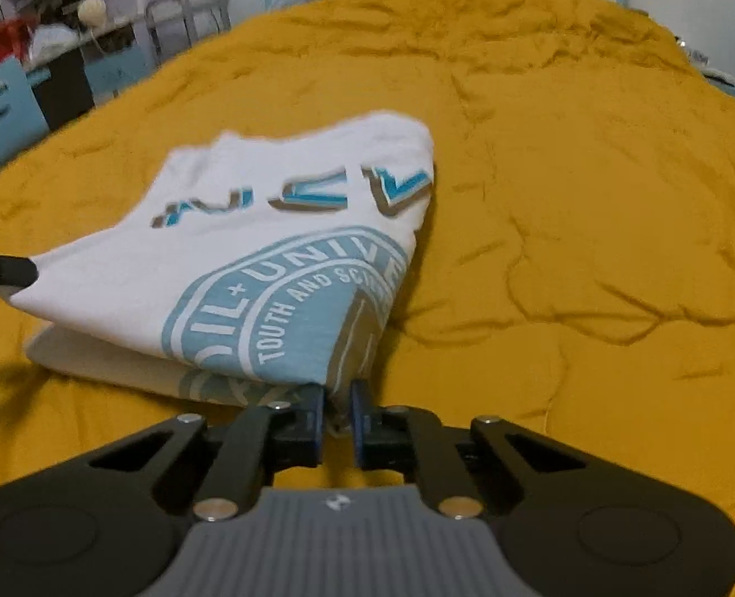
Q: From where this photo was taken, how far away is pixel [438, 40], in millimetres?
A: 868 mm
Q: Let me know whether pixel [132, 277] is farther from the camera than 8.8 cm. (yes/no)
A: yes
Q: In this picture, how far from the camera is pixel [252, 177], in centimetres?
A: 29.4 cm
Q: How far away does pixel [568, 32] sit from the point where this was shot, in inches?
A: 33.2 in
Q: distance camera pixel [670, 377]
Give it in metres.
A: 0.186 m
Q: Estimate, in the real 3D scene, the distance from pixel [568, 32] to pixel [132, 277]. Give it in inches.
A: 45.5 in
